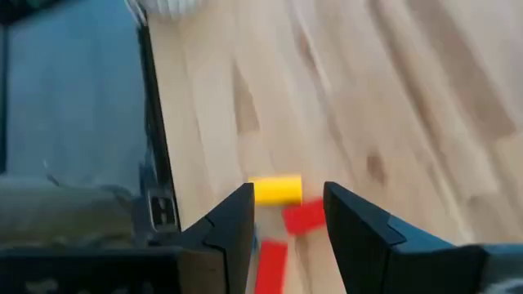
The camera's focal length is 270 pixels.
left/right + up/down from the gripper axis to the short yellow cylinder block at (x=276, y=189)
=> Right by 0.1 centimetres, then down by 9.0 centimetres.
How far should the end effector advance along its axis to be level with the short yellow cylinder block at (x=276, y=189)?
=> 16.4 centimetres.
